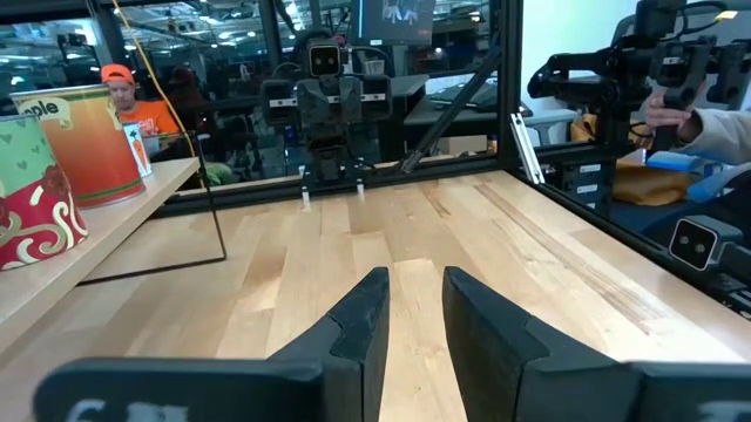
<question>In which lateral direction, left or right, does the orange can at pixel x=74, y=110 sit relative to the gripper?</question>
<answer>left</answer>
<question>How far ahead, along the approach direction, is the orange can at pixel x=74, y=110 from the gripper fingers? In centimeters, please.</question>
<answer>21.6</answer>
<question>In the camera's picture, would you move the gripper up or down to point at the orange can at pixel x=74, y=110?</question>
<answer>up</answer>
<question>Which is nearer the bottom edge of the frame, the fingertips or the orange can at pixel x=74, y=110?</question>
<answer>the fingertips</answer>
